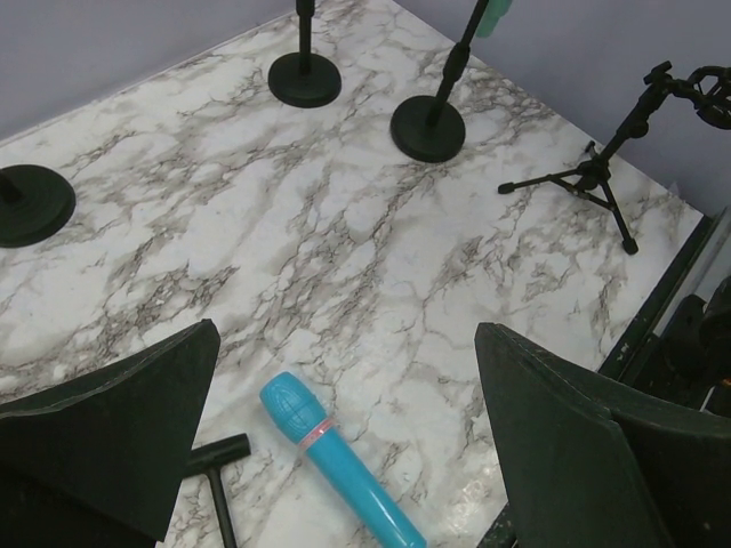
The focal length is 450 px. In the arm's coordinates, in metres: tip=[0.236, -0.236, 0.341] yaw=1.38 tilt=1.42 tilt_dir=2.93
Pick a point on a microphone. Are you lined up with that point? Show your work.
Microphone: pixel (292, 405)
Where the gripper would land if lowered vertically: (319, 468)
Gap right in the picture ~ -0.028 m
Gap up in the picture ~ 0.050 m
Picture right, in the arm's axes = (cos(yaw), sin(yaw)) = (cos(1.38), sin(1.38)) = (0.190, 0.982)
Picture up, in the arm's axes = (-sin(yaw), cos(yaw)) = (-0.982, 0.190)
Move = gap right * picture right + gap up * picture up = -0.028 * (0.190, 0.982) + 0.050 * (-0.982, 0.190) = (-0.054, -0.018) m
Target = tip + move = (0.236, -0.236) + (-0.054, -0.018) = (0.182, -0.254) m
Distance to move = sqrt((-0.054)**2 + (-0.018)**2) = 0.057 m
Lined up (within 0.02 m)? 0.057 >= 0.02, so no
